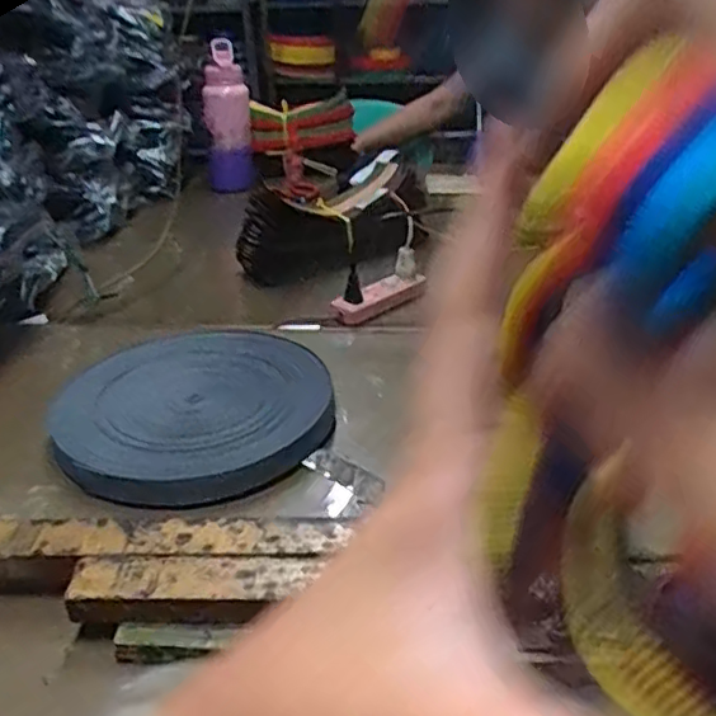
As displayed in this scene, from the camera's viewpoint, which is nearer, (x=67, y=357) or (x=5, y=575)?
(x=5, y=575)

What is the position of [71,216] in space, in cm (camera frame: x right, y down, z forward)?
(-43.8, -21.7, 113.4)

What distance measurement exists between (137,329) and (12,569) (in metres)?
0.686

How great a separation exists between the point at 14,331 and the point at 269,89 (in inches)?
70.27

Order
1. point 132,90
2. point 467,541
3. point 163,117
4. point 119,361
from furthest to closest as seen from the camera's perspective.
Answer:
point 163,117 → point 132,90 → point 119,361 → point 467,541

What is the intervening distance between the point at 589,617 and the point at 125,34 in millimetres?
1175

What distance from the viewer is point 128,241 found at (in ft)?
4.286

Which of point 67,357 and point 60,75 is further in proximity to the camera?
point 67,357

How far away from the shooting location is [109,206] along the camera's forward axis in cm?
118.9

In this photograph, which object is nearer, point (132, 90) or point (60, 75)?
point (60, 75)

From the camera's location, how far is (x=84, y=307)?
0.988 m

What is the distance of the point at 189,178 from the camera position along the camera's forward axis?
1.446 metres

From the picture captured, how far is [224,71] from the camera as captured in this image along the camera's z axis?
130.0cm

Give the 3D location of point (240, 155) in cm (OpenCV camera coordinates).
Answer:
(-23.8, -41.0, 150.0)

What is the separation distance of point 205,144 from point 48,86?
0.540 m

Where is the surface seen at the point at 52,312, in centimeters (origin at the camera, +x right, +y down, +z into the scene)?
(-38.9, -5.7, 94.4)

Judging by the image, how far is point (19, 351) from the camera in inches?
37.08

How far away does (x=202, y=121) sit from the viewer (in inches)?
53.95

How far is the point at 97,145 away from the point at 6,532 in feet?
2.297

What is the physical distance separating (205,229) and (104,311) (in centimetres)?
30.0

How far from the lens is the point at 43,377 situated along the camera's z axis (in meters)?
1.016

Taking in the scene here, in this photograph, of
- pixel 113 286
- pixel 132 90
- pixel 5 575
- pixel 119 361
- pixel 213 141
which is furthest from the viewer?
pixel 213 141

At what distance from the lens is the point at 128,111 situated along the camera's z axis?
3.847ft
